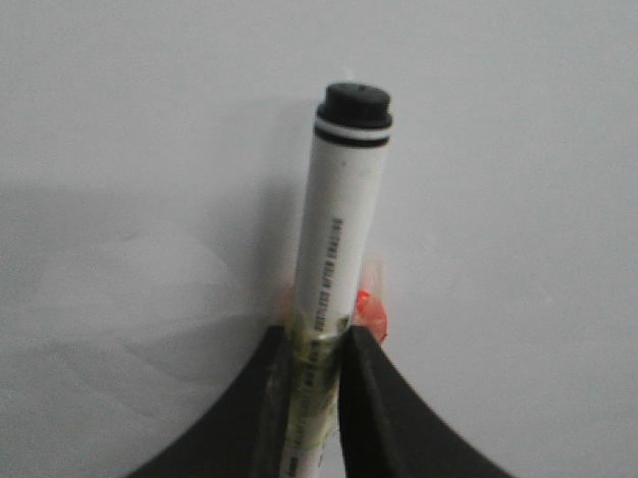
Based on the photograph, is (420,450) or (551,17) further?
(551,17)

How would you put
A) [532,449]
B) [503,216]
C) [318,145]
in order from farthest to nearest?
[532,449], [503,216], [318,145]

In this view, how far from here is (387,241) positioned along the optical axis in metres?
0.138

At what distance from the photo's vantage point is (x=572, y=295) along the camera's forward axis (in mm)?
167

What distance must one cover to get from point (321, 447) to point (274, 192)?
6.7 cm

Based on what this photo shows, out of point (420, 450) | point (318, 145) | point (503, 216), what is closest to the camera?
point (420, 450)

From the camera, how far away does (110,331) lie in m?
0.132

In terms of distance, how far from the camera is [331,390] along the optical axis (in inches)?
4.78

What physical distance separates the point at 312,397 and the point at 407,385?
40 mm

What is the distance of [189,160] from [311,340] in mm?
49

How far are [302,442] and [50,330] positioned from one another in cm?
6.9

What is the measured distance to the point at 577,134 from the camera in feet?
0.438

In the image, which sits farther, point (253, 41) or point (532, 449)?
point (532, 449)

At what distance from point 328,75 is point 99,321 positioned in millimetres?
83

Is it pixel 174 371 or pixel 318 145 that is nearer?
pixel 318 145

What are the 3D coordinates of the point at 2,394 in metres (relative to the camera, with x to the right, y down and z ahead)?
(-0.083, 0.041, 0.135)

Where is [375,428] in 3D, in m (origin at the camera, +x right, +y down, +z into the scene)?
(0.008, 0.028, 0.075)

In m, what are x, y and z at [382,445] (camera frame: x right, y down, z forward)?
(0.009, 0.028, 0.070)

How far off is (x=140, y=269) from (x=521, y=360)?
132mm

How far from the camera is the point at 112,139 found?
0.350 feet

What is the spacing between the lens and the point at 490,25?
112 millimetres

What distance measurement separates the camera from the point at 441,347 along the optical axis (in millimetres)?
166

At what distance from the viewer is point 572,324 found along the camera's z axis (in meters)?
0.175
